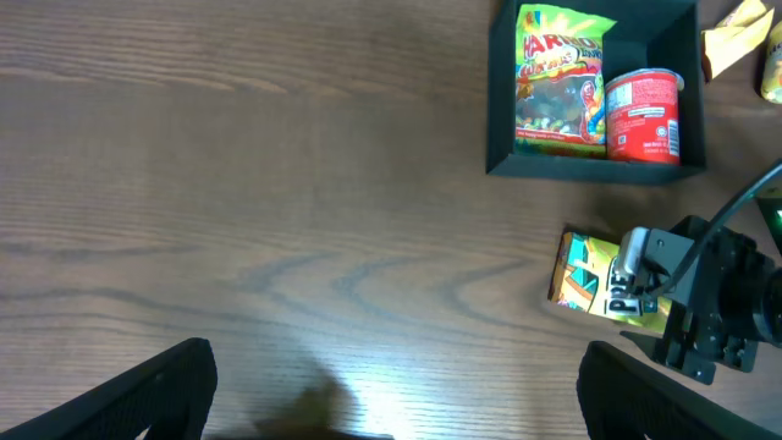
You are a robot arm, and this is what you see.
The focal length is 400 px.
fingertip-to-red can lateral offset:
25.1 cm right.
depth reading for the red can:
40.0 cm.
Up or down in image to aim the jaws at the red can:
Up.
